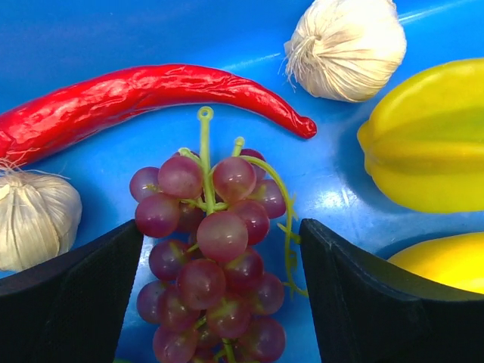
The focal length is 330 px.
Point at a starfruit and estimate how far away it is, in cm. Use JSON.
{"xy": [457, 131], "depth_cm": 11.6}
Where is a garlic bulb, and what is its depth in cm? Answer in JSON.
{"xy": [345, 48], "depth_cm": 12.6}
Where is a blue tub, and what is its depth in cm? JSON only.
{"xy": [3, 49], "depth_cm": 12.4}
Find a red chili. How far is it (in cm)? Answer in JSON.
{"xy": [58, 119], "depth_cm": 14.3}
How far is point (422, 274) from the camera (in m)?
0.130
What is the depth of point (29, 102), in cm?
14.5
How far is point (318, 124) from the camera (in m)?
0.163
